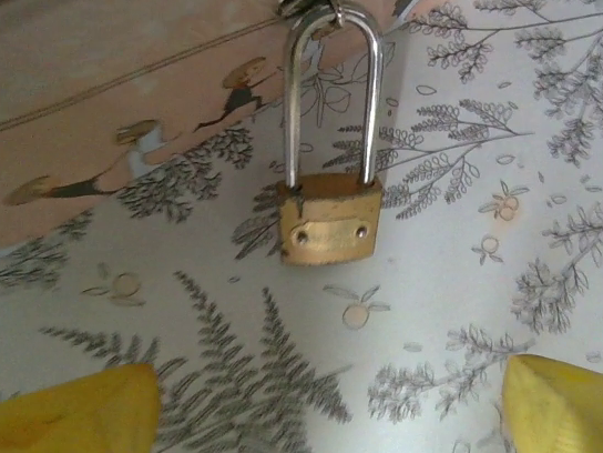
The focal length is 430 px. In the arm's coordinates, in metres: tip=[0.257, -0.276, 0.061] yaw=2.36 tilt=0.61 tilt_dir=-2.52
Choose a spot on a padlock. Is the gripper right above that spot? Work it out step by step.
Padlock: pixel (329, 220)
Where the gripper would land: (313, 351)
Error right in the image ≈ 0.003 m
Error up in the image ≈ 0.038 m
Image right, in the arm's axes = (cos(yaw), sin(yaw)) = (cos(2.36), sin(2.36)) = (-0.710, 0.704)
Image up, in the arm's axes = (-sin(yaw), cos(yaw)) = (-0.704, -0.710)
Move = error right × image right + error up × image up = 0.003 × (-0.710, 0.704) + 0.038 × (-0.704, -0.710) = (-0.029, -0.025) m
Goal = tip + move = (0.257, -0.276) + (-0.029, -0.025) = (0.228, -0.301) m
Distance to move = √((-0.029)² + (-0.025)²) = 0.038 m
Lined up (within 0.02 m)? 0.038 ≥ 0.02, so no
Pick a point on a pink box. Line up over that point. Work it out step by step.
Pink box: pixel (96, 89)
Where the gripper would land: (313, 351)
Error right in the image ≈ -0.046 m
Error up in the image ≈ 0.057 m
Image right, in the arm's axes = (cos(yaw), sin(yaw)) = (cos(2.36), sin(2.36)) = (-0.710, 0.704)
Image up, in the arm's axes = (-sin(yaw), cos(yaw)) = (-0.704, -0.710)
Move = error right × image right + error up × image up = -0.046 × (-0.710, 0.704) + 0.057 × (-0.704, -0.710) = (-0.007, -0.073) m
Goal = tip + move = (0.257, -0.276) + (-0.007, -0.073) = (0.250, -0.349) m
Distance to move = √((-0.007)² + (-0.073)²) = 0.073 m
Already lined up (within 0.02 m)? 0.073 ≥ 0.02, so no
